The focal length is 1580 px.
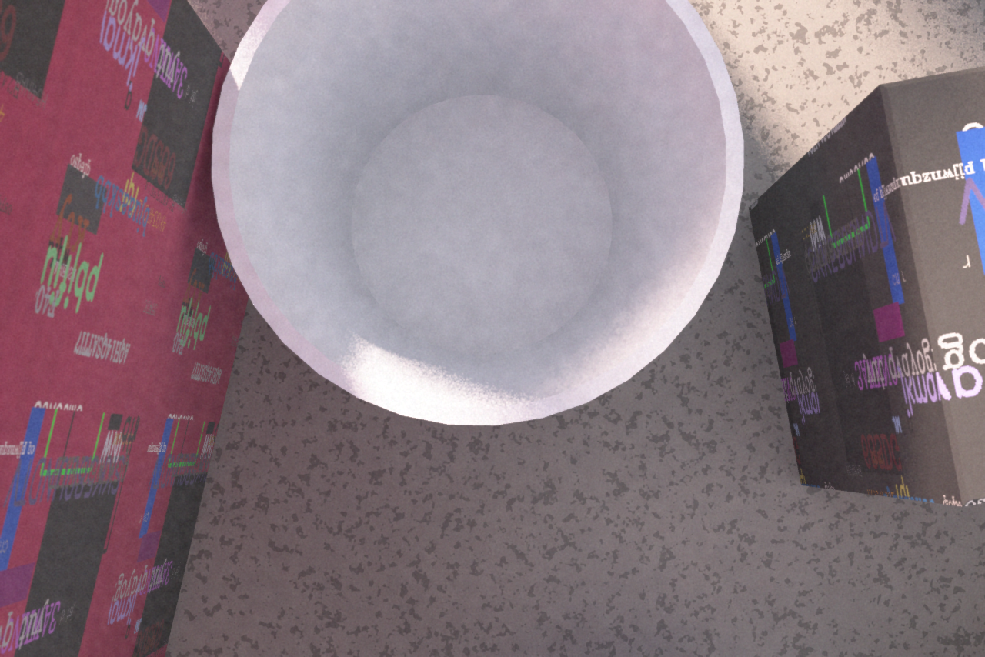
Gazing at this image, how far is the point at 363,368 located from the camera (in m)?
0.277

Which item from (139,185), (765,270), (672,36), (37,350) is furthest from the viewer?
(765,270)

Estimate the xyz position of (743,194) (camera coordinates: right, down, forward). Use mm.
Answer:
(56, -30, 353)

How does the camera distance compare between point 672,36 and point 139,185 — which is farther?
point 672,36

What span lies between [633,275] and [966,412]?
10.0 cm

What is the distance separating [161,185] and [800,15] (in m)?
0.168

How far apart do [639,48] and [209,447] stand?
0.128 metres

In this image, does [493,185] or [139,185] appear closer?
[139,185]

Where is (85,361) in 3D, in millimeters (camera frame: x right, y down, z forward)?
(-59, 5, 228)

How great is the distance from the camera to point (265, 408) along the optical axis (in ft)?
1.146

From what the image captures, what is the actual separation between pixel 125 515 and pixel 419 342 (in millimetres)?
86

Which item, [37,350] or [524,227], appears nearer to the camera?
[37,350]

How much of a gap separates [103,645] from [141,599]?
0.025 meters

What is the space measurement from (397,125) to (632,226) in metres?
0.059

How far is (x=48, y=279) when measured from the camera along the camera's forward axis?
20.2cm

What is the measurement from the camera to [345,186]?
0.340 meters

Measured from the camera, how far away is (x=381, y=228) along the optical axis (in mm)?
348

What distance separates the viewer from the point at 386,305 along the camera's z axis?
1.138ft

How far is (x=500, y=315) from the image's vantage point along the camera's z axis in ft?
1.137

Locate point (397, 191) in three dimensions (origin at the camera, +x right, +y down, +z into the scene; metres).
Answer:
(-0.021, -0.030, 0.349)

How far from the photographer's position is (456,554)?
1.138ft

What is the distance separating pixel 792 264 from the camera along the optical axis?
315mm

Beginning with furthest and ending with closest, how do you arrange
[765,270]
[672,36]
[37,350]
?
[765,270] > [672,36] > [37,350]
